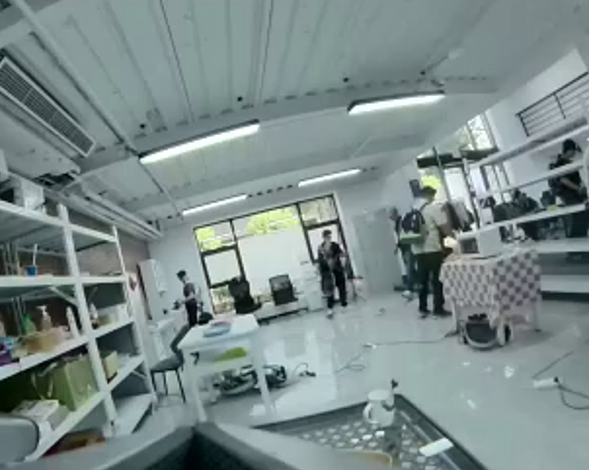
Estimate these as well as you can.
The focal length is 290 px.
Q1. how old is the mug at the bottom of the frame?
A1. Can't tell the mug's age from a photo.

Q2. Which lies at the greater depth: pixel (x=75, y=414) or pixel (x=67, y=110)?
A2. pixel (x=67, y=110)

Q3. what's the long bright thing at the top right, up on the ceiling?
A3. It's a tube-style ceiling light that's switched on.

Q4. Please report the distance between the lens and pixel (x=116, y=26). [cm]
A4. ~149 cm

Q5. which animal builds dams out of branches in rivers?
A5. Beavers build dams out of branches and mud.

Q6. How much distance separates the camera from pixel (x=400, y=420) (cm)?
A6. ~81 cm

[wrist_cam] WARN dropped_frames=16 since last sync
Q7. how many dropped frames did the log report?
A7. 16 frames

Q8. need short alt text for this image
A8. People in a bright workshop with white shelving

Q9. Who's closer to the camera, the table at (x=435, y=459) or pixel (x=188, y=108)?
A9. the table at (x=435, y=459)

